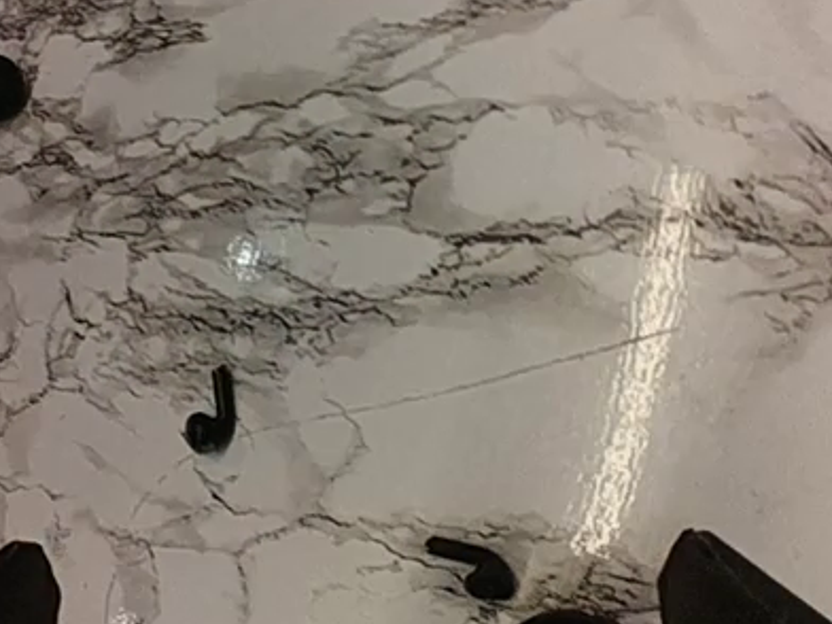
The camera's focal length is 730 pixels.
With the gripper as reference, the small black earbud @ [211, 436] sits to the left.
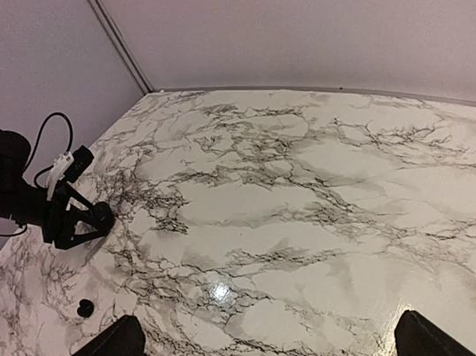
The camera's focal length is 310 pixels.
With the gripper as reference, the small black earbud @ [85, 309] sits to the left.
